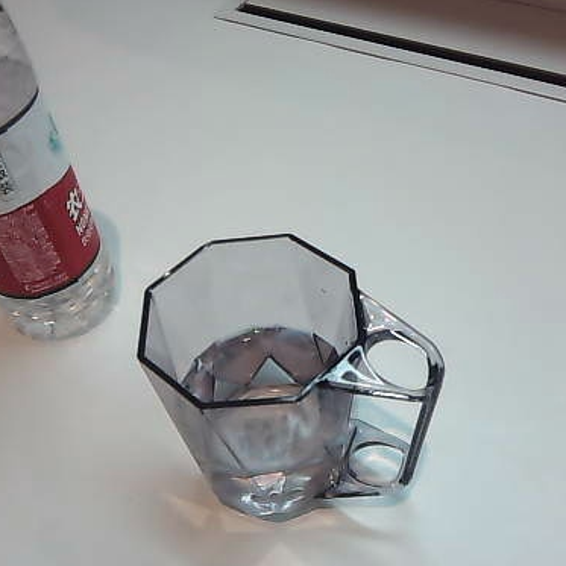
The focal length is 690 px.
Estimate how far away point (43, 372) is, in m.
0.36
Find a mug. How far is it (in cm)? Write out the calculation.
Pixel: (258, 333)
Opposite edges: (221, 240), (368, 495)
Span in pixels = sqrt((368 - 221)**2 + (495 - 240)**2) = 294 px
True span ~ 12.5 cm
Distance from the camera = focal length * true span / span in pixels = 690 * 12.5 / 294 = 29.3 cm
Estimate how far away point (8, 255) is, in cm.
32.0
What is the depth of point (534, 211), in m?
0.40
